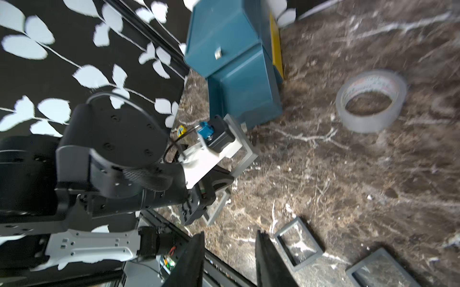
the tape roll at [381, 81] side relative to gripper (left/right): right
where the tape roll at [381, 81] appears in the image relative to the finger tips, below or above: above
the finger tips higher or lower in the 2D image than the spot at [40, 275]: higher
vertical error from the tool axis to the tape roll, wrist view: up: 2.3in
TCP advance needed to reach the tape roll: 10.2in
